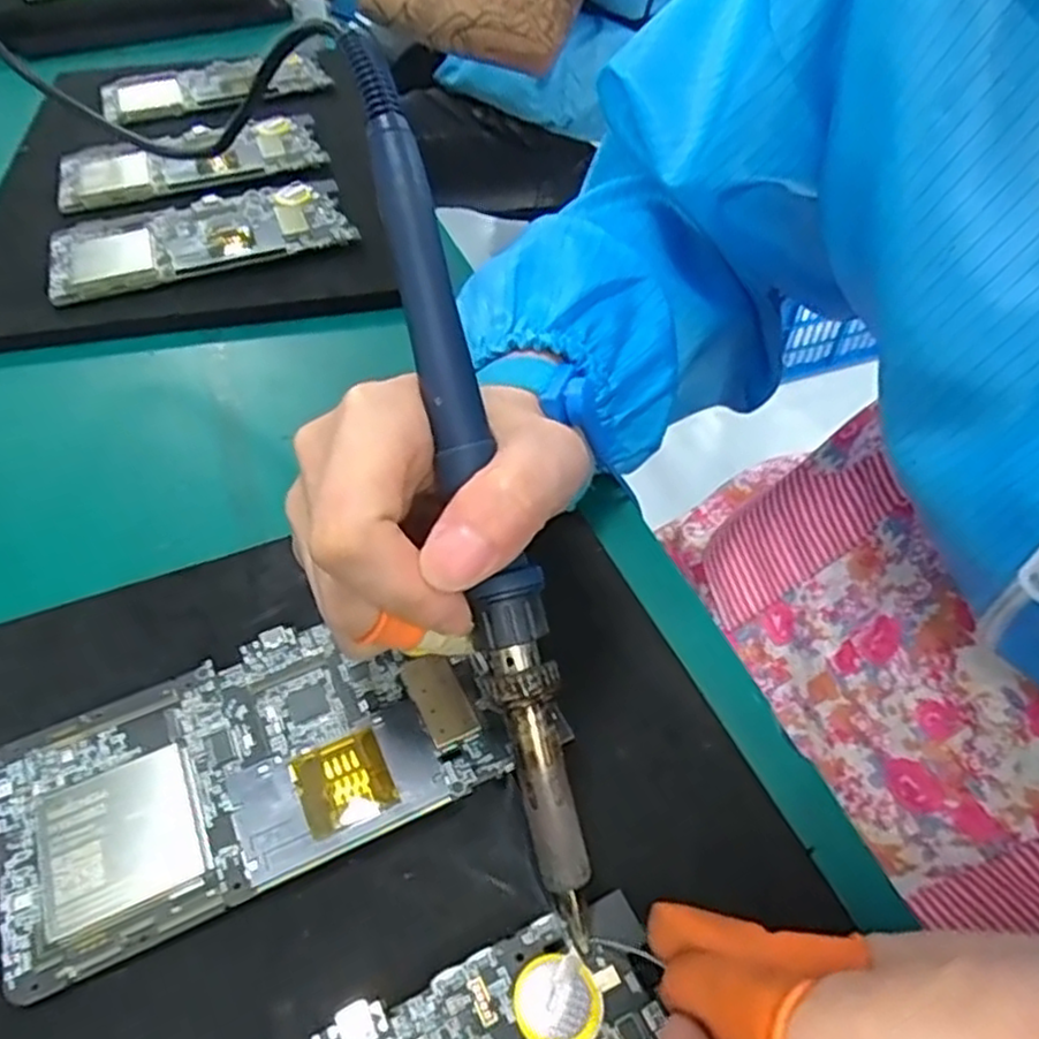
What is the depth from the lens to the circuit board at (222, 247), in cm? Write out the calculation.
Edge pixels: (48, 270), (340, 209)
Actual span across the line of sight: about 16.1 cm
Span in the image = sqrt((340 - 48)^2 + (270 - 209)^2) = 298 px
Focal length: about 780 px
Distance from the camera = focal length * actual span / span in the image = 780 * 16.1 / 298 = 42.1 cm
